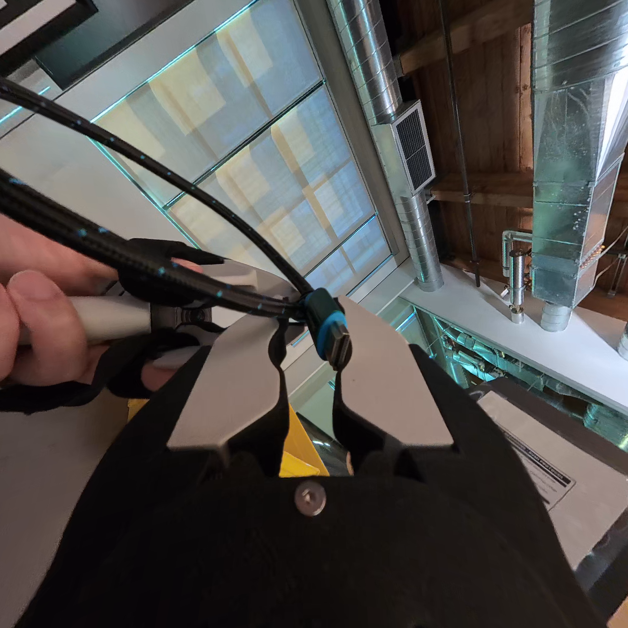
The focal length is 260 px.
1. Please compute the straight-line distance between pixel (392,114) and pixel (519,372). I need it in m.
3.330 meters
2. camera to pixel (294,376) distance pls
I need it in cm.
370.8 centimeters
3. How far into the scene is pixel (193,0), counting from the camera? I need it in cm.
192.9 centimeters
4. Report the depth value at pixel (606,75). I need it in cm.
119.1 centimeters
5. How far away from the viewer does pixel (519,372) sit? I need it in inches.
132.6 inches
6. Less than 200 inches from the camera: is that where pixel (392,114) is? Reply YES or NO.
YES
